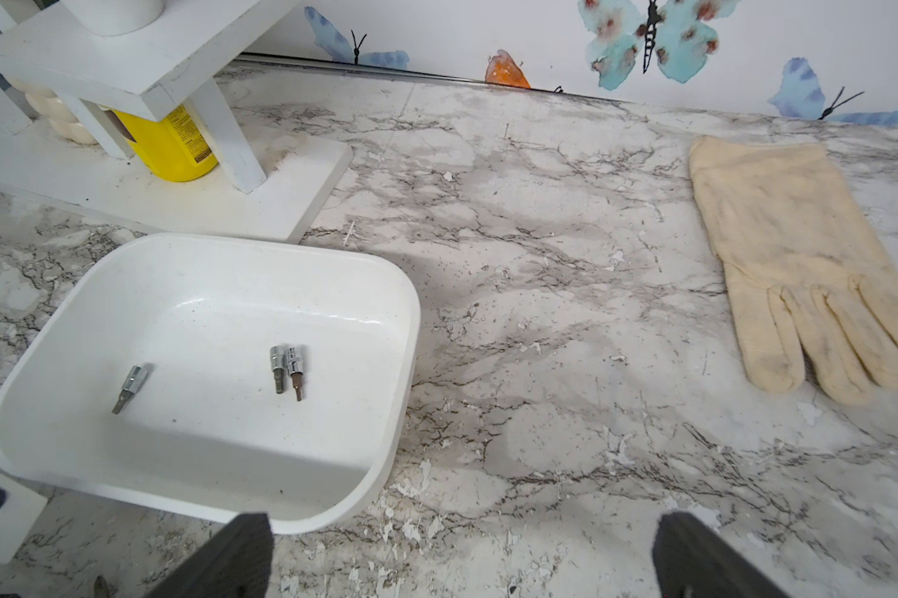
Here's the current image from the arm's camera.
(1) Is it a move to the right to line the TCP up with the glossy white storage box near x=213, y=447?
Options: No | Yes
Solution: No
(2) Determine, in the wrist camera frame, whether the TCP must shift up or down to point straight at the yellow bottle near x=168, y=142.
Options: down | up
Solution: up
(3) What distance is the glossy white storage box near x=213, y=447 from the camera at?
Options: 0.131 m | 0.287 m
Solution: 0.287 m
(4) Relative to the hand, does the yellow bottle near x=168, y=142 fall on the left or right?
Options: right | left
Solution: left
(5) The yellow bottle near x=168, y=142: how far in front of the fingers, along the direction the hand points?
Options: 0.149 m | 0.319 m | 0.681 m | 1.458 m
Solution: 0.319 m
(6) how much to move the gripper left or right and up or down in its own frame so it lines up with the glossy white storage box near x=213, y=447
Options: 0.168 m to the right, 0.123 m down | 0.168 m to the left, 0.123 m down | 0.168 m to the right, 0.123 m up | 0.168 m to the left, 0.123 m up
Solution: 0.168 m to the left, 0.123 m down
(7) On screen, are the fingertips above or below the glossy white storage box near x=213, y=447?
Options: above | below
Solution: below
